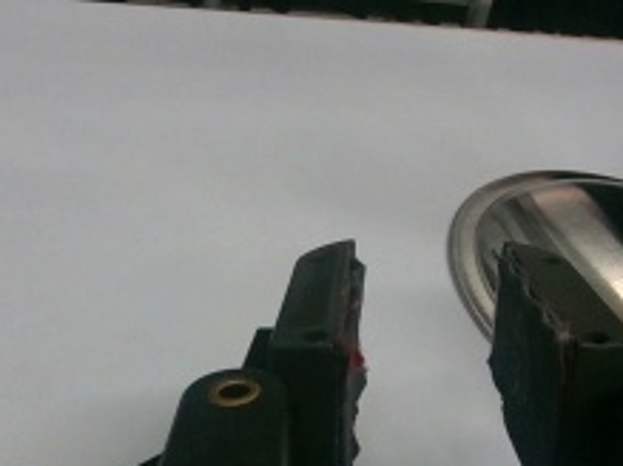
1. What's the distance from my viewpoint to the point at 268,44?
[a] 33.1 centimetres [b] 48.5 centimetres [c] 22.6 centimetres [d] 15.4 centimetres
[a] 33.1 centimetres
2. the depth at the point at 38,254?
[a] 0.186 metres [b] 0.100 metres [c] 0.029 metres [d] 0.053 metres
[a] 0.186 metres
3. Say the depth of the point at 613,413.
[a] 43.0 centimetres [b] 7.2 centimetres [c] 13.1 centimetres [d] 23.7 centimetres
[b] 7.2 centimetres
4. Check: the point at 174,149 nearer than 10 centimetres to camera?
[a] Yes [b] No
[b] No
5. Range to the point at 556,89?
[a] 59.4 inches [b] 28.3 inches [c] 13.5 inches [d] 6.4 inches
[c] 13.5 inches
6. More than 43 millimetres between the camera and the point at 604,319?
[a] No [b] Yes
[b] Yes
